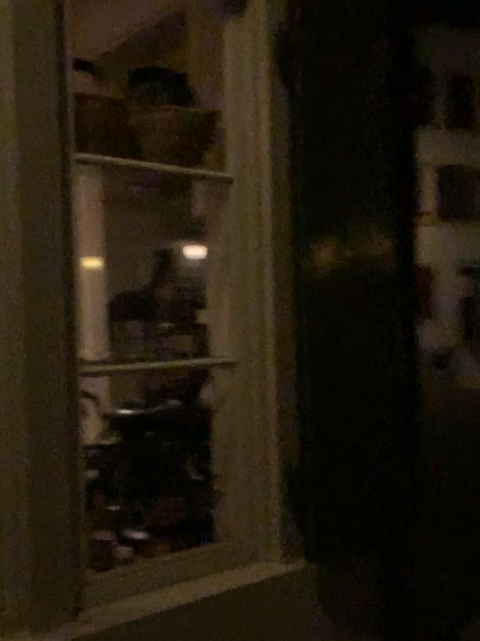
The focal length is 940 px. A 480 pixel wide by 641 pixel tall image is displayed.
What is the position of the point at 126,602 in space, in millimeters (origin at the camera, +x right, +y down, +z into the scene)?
(-255, 632, 2075)

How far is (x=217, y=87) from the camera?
292cm

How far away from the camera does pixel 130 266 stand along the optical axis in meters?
3.56

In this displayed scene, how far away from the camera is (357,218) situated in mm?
2512

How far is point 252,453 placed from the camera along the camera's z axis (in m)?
2.42

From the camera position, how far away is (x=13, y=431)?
1947 mm

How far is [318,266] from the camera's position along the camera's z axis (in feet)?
8.00

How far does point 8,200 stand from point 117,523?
87 cm

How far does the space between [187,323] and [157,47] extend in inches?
50.3

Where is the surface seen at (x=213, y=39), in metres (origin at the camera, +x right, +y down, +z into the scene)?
(-0.08, -0.88, 2.98)

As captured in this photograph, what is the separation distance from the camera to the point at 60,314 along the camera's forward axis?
195 centimetres

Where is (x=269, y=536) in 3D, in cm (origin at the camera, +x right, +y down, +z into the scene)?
(8, 56, 242)

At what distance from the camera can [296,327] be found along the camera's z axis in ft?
7.94

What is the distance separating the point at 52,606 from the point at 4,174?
2.97ft

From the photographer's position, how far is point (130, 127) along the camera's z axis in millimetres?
2285
